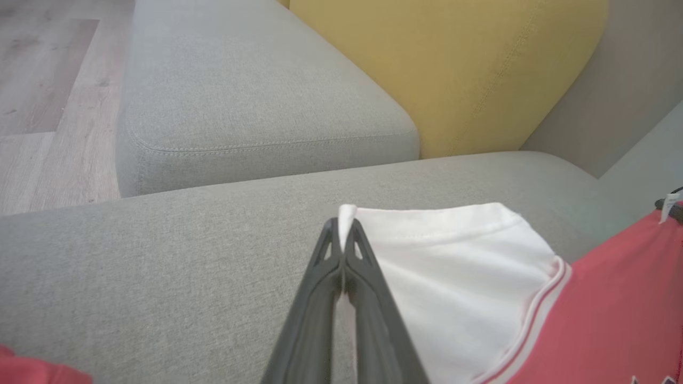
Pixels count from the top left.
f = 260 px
Q: Tell me the distance from the camera to the surface at [605, 192]. Tell me briefly.
A: About 48.8 cm.
Q: Pick the nearer of the surface at [283, 244] and the surface at [431, 63]. Answer in a sentence.
A: The surface at [283, 244] is closest.
Q: How far away does the surface at [58, 248] sit from the point where this was shot? Tell me briefly.
A: 19.3 cm.
Q: Between the surface at [312, 151] and the surface at [203, 293], which is nearer the lens? Answer in a sentence.
A: The surface at [203, 293] is nearer the lens.
Q: Camera distance of the surface at [73, 77]? Tell me briefly.
A: Close to 99.2 cm.
